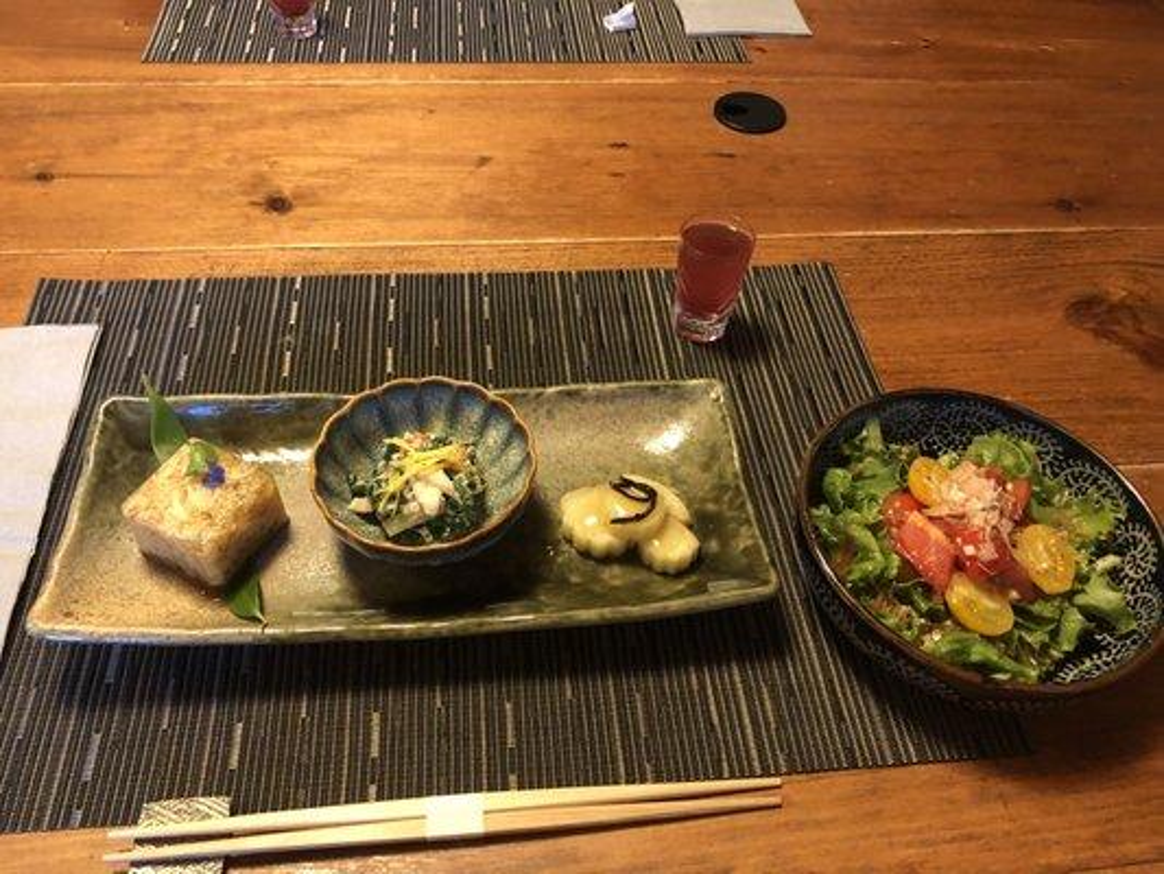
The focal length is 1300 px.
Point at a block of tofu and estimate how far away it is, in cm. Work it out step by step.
Position in the image: (204, 514)
Opposite edges: (127, 521), (282, 508)
Span in pixels = √((282 - 127)² + (521 - 508)²) = 156 px
Actual span ≈ 5.9 cm
Distance = focal length × actual span / span in pixels = 1300 × 5.9 / 156 = 49.2 cm
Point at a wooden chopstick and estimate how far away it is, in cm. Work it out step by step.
Position in the image: (418, 805)
Opposite edges: (110, 837), (778, 778)
Span in pixels = √((778 - 110)² + (837 - 778)²) = 671 px
Actual span ≈ 23.5 cm
Distance = focal length × actual span / span in pixels = 1300 × 23.5 / 671 = 45.5 cm
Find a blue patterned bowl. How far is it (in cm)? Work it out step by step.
Position in the image: (435, 418)
Opposite edges: (311, 468), (533, 451)
Span in pixels = √((533 - 311)² + (468 - 451)²) = 223 px
Actual span ≈ 9.3 cm
Distance = focal length × actual span / span in pixels = 1300 × 9.3 / 223 = 54.2 cm
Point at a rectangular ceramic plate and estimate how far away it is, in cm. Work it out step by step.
Position in the image: (396, 591)
Opposite edges: (55, 558), (750, 505)
Span in pixels = √((750 - 55)² + (558 - 505)²) = 697 px
Actual span ≈ 27.6 cm
Distance = focal length × actual span / span in pixels = 1300 × 27.6 / 697 = 51.5 cm
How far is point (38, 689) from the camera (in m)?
0.48
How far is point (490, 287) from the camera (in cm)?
63.8
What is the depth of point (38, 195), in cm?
65.6
